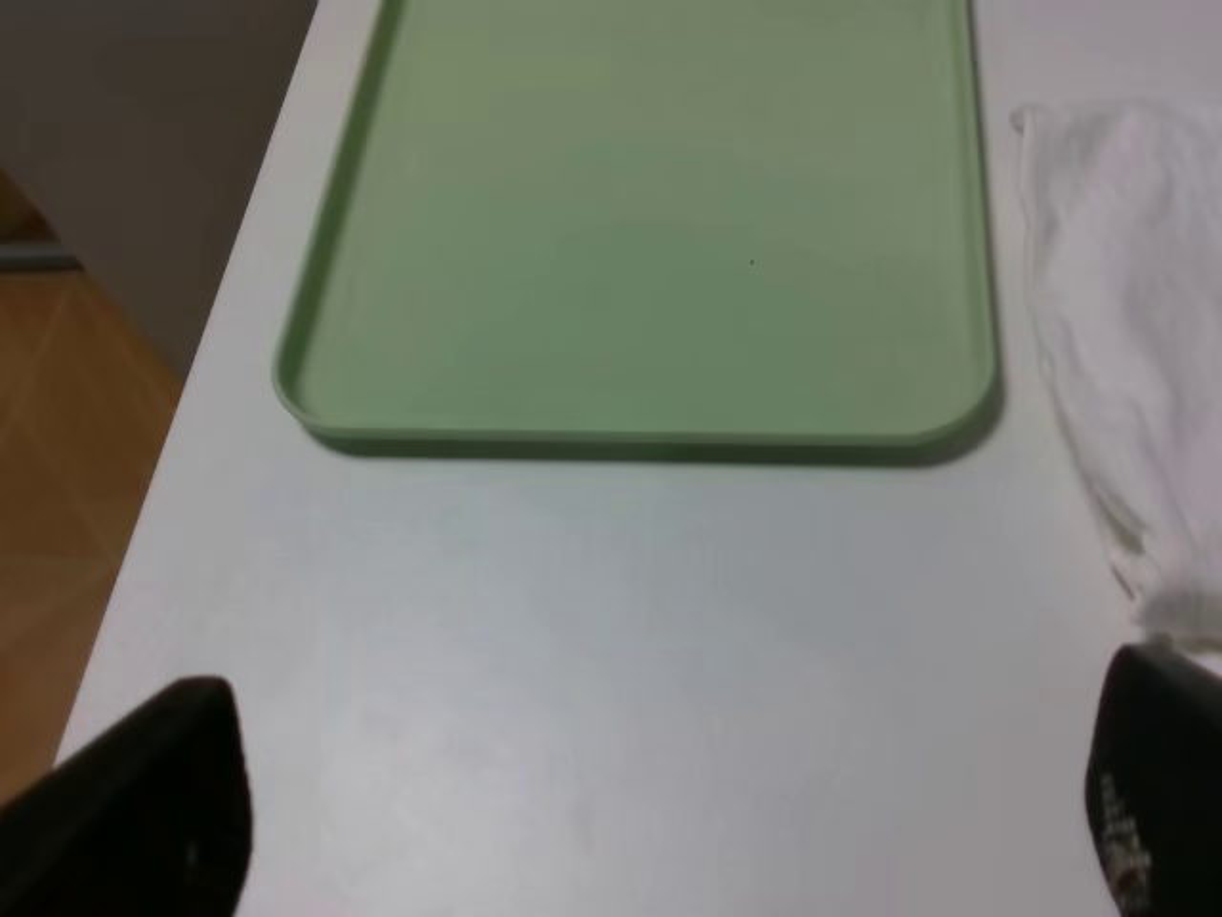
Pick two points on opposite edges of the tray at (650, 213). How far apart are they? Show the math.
Physical size ≈ 25.5 cm
Edge pixels: (316, 230), (984, 230)
Apparent size = 984 - 316 = 668 px
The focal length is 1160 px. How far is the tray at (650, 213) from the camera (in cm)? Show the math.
Depth = focal length · physical size / apparent size = 1160 · 25.5 / 668 = 44.3 cm
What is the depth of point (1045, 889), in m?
0.312
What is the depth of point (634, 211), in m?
0.449
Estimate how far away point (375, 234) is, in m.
0.463
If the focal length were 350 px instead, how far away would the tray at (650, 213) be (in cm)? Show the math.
Depth = focal length · physical size / apparent size = 350 · 25.5 / 668 = 13.4 cm
